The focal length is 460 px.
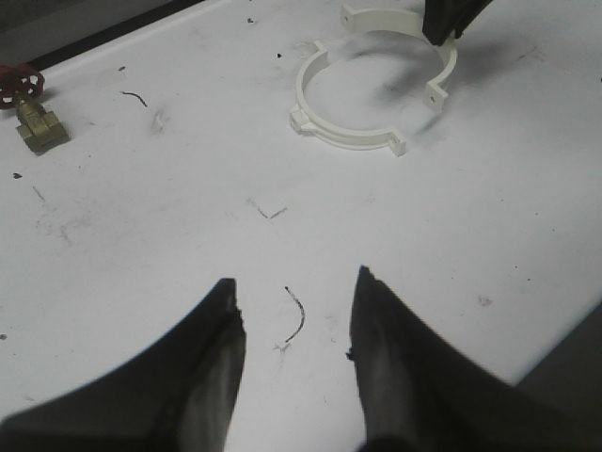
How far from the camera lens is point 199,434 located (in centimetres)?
7.9

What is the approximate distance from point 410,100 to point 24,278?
1.210ft

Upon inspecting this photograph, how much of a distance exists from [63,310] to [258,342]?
147 millimetres

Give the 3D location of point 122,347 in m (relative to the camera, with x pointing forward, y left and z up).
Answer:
(0.329, 0.127, -0.101)

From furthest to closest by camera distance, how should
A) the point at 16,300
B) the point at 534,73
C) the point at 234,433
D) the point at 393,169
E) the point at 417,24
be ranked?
the point at 534,73
the point at 417,24
the point at 393,169
the point at 16,300
the point at 234,433

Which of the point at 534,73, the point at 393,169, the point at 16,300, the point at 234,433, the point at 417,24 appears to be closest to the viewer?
the point at 234,433

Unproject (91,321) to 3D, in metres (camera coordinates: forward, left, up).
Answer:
(0.339, 0.153, -0.085)

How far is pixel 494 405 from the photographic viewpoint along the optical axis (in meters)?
0.069

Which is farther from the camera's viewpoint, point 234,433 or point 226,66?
point 226,66

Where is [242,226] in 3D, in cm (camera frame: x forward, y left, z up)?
(38.1, 4.9, -1.8)

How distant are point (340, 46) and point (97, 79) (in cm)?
25.1

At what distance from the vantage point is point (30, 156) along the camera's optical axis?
1.367 ft

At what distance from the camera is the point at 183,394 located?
7.1 cm

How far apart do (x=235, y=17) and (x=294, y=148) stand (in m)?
0.195

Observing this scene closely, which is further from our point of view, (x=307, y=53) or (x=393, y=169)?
(x=307, y=53)

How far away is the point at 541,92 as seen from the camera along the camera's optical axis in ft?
1.504

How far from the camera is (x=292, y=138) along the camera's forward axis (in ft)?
1.406

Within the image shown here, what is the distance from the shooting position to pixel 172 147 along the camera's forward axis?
1.387 feet

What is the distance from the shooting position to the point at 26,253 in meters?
0.368

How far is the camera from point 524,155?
0.418 m

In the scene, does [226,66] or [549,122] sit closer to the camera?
[549,122]

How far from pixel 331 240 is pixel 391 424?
0.283 metres
